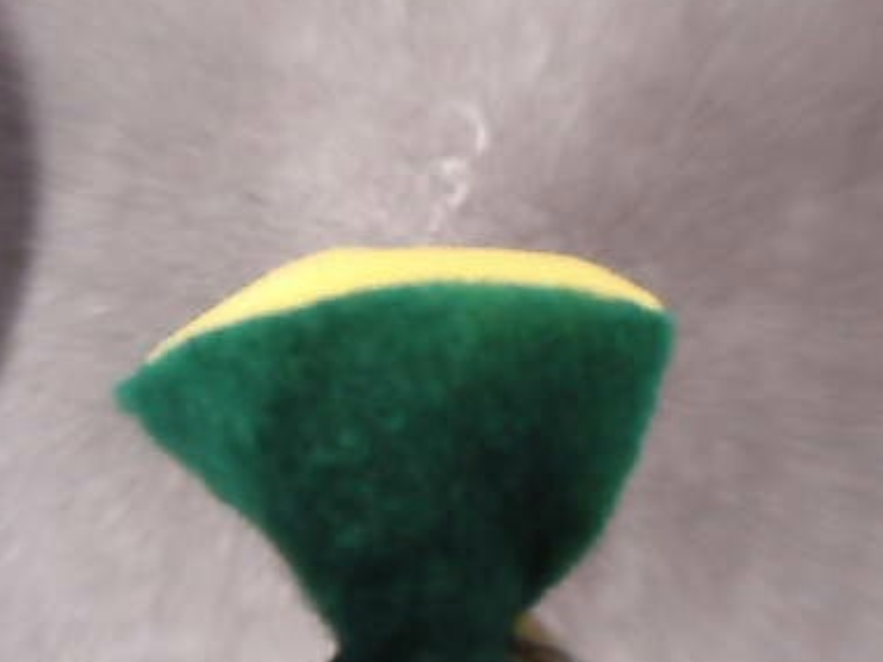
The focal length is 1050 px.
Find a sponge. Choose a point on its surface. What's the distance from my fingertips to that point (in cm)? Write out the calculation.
Where the fingertips would meet: pixel (446, 617), depth ≈ 13.4 cm
Sponge: pixel (420, 416), depth ≈ 10.4 cm
Forward = object depth - fingertip depth = 10.4 - 13.4 = -3.0 cm
Right of the fingertips ≈ -0.3 cm
Down from the fingertips ≈ -2.6 cm
Straight-line distance = sqrt(forward^2 + right^2 + down^2) = sqrt((-3.0)^2 + (-0.3)^2 + (-2.6)^2) = 4.0 cm
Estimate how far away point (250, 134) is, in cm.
21.5
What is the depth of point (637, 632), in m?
0.212
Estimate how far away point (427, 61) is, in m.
0.218
